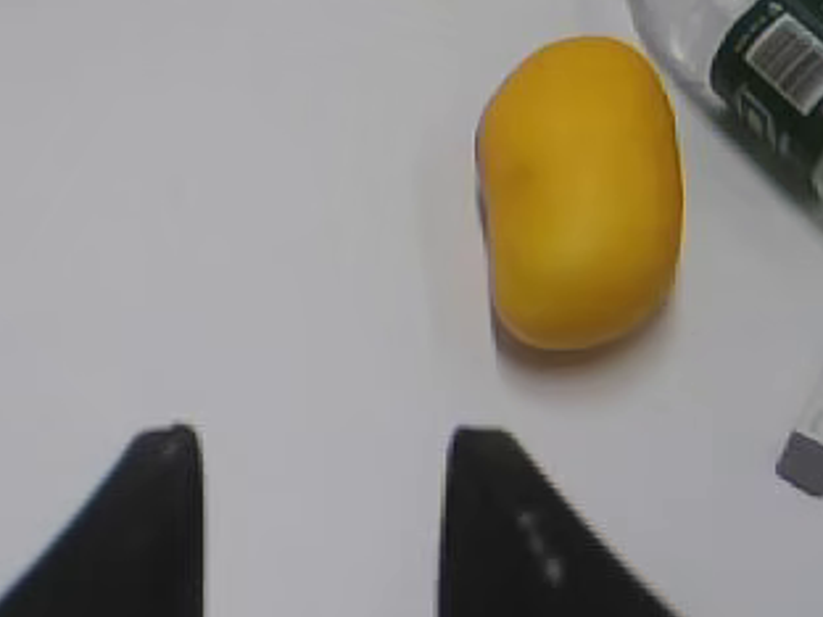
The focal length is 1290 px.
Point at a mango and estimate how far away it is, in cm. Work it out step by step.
Pixel: (581, 170)
Opposite edges: (484, 203), (680, 182)
Size in pixels = sqrt((680 - 484)^2 + (203 - 182)^2) = 197 px
True size ≈ 6.0 cm
Depth = focal length * true size / size in pixels = 1290 * 6.0 / 197 = 39.3 cm
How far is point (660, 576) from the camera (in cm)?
36.4
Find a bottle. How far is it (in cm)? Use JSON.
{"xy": [750, 17], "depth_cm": 44.2}
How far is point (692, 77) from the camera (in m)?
0.48
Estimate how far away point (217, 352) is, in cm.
41.3
